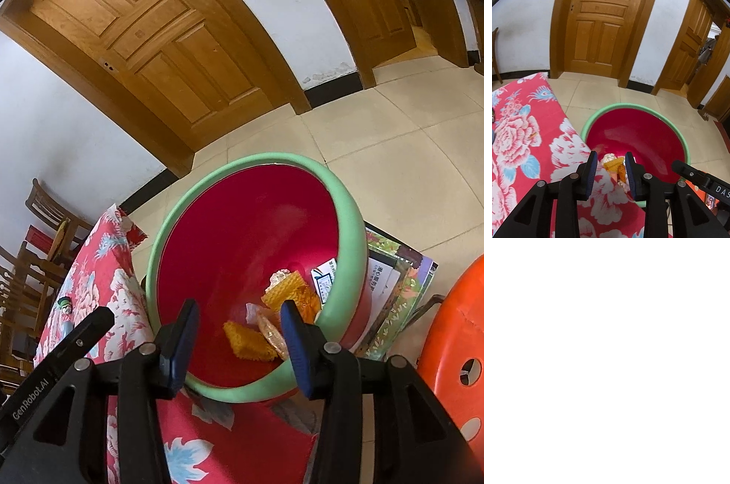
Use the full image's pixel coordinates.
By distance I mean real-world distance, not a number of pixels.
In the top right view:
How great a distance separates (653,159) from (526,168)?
367 mm

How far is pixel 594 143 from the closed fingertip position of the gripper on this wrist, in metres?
0.181

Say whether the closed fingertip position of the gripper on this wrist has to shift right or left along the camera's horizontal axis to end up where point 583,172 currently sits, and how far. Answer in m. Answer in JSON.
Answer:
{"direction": "left", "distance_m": 0.024}

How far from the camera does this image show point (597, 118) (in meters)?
0.255

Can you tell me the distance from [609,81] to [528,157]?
1409mm

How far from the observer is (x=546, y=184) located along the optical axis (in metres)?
0.064

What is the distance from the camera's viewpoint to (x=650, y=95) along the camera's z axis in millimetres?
1417

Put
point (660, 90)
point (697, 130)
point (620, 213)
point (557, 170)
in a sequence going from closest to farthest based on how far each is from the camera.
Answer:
point (620, 213) < point (557, 170) < point (697, 130) < point (660, 90)

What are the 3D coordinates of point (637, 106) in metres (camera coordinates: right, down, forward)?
(0.070, -0.034, 0.295)

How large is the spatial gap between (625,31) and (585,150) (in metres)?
1.404

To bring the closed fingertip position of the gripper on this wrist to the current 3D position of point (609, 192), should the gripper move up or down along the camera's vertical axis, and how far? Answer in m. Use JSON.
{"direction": "down", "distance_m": 0.055}

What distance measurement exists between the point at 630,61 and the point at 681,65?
3.234ft

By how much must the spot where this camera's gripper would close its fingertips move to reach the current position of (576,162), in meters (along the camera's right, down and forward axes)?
(-0.051, 0.020, 0.019)

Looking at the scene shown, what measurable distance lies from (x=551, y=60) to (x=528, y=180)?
137.4 cm

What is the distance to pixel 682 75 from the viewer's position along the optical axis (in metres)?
1.580

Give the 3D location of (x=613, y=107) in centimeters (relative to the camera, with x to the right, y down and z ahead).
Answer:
(0.5, -2.7, 27.8)

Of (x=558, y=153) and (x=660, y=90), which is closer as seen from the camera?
(x=558, y=153)

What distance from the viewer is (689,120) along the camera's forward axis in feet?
4.263

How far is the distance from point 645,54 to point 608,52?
466mm

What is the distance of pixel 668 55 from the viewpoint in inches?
40.34

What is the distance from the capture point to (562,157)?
5.81 inches

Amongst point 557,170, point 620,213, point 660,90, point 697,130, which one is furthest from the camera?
point 660,90

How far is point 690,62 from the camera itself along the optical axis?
138.6 cm

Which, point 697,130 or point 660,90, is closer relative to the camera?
point 697,130

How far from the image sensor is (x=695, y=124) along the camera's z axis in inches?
50.04

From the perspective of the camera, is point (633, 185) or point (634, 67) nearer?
point (633, 185)

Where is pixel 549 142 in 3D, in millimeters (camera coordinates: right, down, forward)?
(-98, 36, 158)
